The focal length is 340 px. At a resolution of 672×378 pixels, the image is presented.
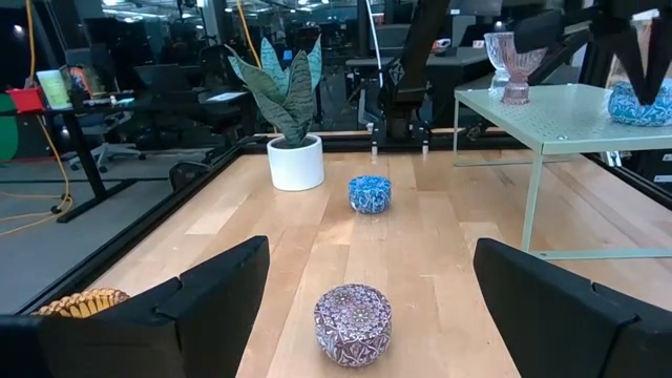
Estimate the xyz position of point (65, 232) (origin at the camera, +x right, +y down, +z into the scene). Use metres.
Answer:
(-1.811, 0.264, 2.228)

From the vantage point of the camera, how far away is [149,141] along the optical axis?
11.586ft

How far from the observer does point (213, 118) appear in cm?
224.0

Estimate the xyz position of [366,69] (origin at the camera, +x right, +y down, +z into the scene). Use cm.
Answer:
(10.2, -44.8, 123.8)

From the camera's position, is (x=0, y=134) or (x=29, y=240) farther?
(x=0, y=134)

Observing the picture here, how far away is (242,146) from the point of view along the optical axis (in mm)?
804

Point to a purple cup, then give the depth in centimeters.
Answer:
[354,324], 26.2 centimeters

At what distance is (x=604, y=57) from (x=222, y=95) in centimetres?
197.3

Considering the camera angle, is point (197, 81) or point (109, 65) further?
point (109, 65)

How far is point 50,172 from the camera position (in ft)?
11.12

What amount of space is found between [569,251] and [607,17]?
0.24 meters

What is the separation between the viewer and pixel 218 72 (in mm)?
2469

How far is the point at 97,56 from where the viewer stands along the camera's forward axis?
250.1 cm

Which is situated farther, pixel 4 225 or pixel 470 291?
pixel 4 225

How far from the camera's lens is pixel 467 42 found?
4.863ft

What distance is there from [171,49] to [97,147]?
1388 mm

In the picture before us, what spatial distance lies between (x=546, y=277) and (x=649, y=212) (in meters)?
0.54

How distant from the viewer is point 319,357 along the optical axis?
28.1cm
